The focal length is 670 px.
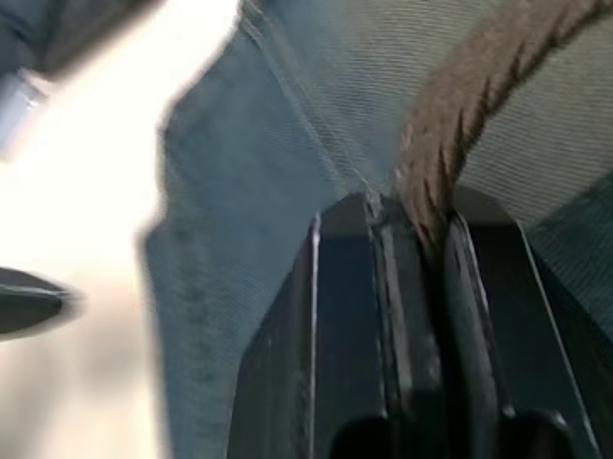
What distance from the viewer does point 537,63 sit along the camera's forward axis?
0.076m

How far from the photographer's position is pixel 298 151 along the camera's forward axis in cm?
19.2

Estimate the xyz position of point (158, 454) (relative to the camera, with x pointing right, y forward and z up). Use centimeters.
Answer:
(-4.1, 19.7, -6.3)

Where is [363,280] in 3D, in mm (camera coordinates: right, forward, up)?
(6, 67, -5)

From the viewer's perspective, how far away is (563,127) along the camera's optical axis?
0.349 feet

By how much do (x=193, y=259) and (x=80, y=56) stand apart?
0.373 m

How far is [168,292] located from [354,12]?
0.112 m

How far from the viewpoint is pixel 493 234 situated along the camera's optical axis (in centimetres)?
7.2

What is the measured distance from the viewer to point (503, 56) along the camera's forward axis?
0.247 feet

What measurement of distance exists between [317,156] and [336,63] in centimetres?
2.8

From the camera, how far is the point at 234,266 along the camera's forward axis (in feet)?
0.661

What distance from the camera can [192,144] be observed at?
25.5 cm

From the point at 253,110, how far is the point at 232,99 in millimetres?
20

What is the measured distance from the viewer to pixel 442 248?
75mm

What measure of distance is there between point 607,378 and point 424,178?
2.9cm

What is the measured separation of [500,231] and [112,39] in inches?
18.00

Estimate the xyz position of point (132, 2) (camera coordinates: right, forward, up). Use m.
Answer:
(-0.119, 0.455, 0.156)

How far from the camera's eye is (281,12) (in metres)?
0.230
